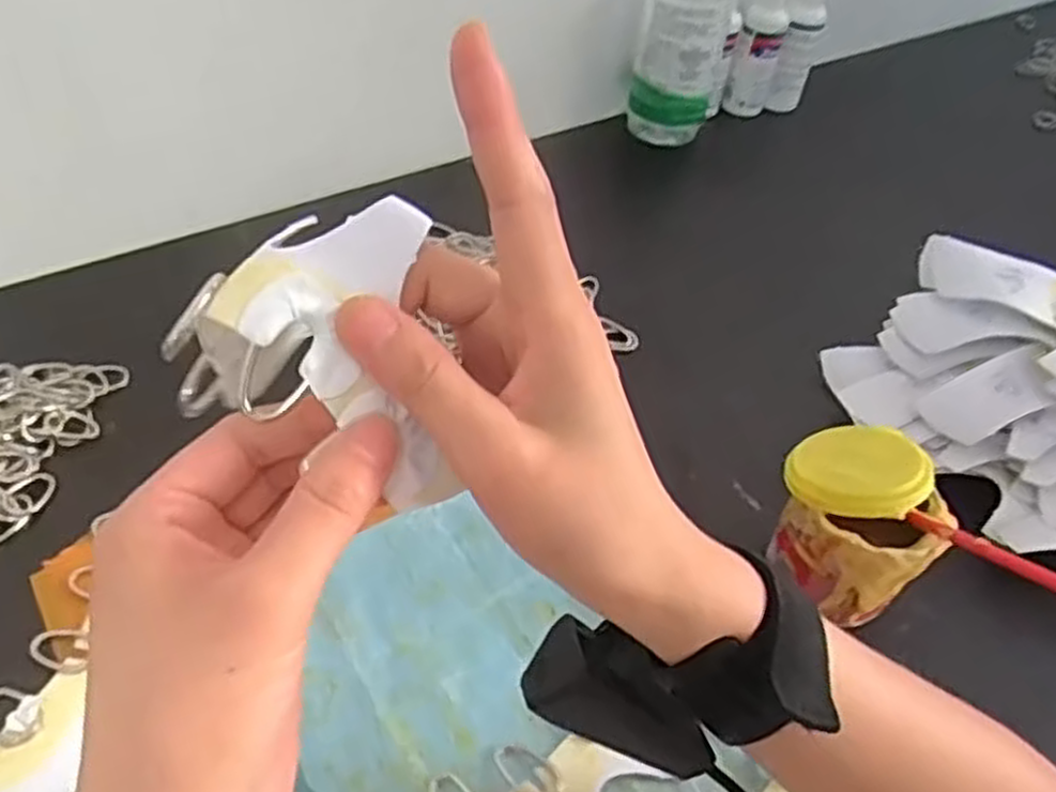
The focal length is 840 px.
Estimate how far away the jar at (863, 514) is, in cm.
43.1
